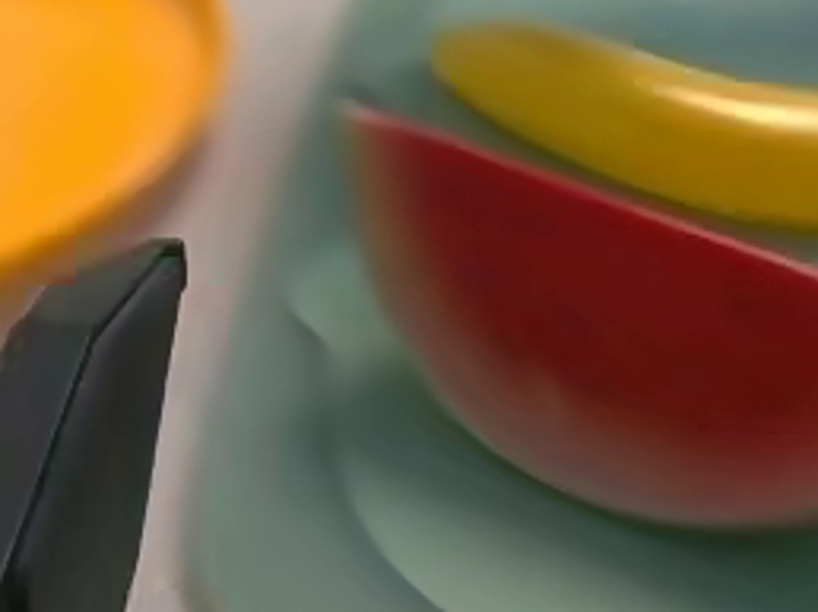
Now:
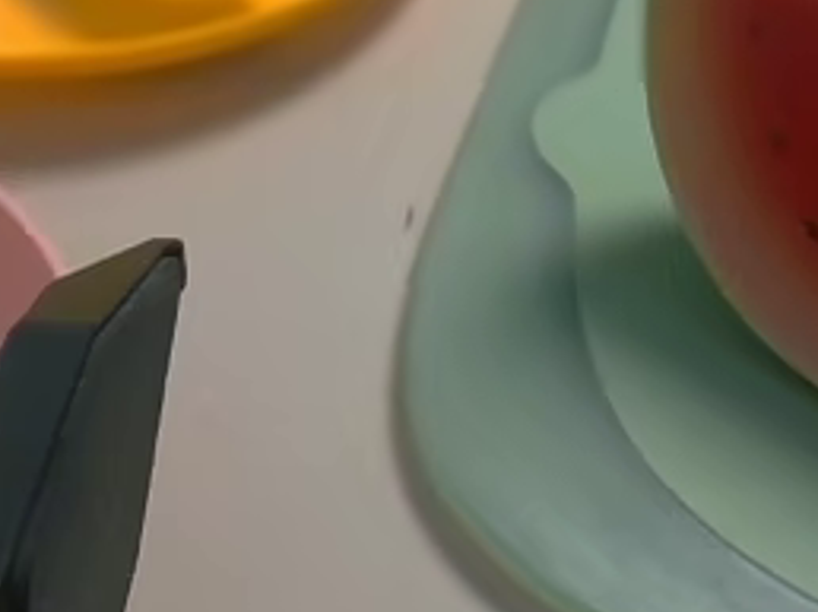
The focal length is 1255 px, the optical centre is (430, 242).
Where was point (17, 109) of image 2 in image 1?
out of view
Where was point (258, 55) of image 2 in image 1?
[45, 270]
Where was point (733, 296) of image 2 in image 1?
[453, 413]
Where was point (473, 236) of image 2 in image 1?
[241, 398]
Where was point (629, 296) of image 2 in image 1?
[377, 428]
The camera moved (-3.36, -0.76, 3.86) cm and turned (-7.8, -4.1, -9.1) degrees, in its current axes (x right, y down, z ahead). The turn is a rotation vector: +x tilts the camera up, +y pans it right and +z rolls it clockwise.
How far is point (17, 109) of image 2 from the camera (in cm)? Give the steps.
Match in image 1: out of view, so can't triangulate
Depth ≈ 27.8 cm
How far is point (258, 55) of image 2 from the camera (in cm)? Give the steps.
Match in image 1: (45, 270)
Lens distortion: small
Corrected for the turn = (45, 270) rotated by (7.8, 4.1, 9.1) degrees = (152, 46)
Parallax in x = 152 - 258 = -106 px
Pixels from centre = 152 - 430 = -278 px
Depth = (focal length · move right - pixels from centre · move ahead) / parallax = (1255 · (-3.36) - (-278) · 3.86) / (-106) = (-4216.8 - (-1073.08)) / (-106) = -3143.72 / (-106) = 29.7 cm
